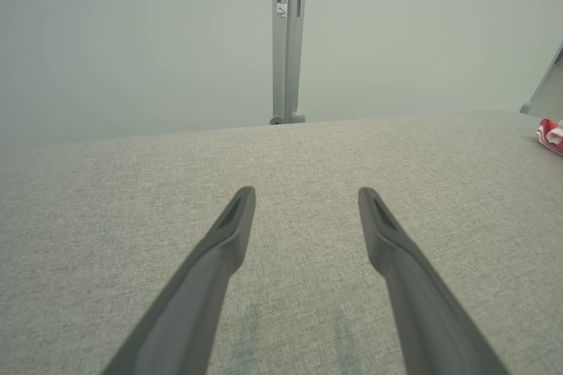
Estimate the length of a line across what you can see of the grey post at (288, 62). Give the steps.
True span ≈ 6.9 cm
Endpoints: (272, 62), (300, 62)
Span in pixels = 300 − 272 = 28 px
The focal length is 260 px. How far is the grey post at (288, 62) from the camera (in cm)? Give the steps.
Distance = focal length × true span ÷ span in pixels = 260 × 6.9 ÷ 28 = 64.1 cm
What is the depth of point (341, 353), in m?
0.129
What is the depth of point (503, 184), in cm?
25.6
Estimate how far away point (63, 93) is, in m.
0.491
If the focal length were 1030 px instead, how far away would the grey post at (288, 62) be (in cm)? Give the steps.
Distance = focal length × true span ÷ span in pixels = 1030 × 6.9 ÷ 28 = 253.8 cm
